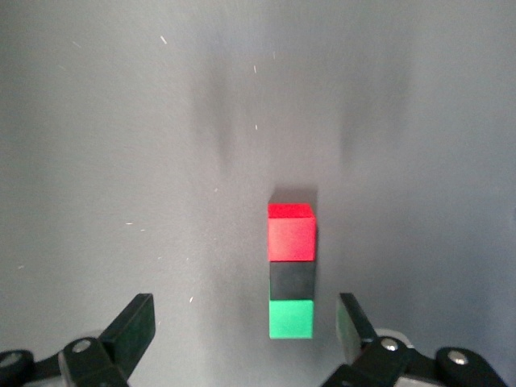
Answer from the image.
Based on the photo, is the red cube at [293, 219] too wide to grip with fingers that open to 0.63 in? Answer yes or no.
yes
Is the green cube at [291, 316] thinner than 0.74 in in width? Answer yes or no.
no
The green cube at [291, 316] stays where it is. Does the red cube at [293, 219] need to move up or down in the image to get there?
down
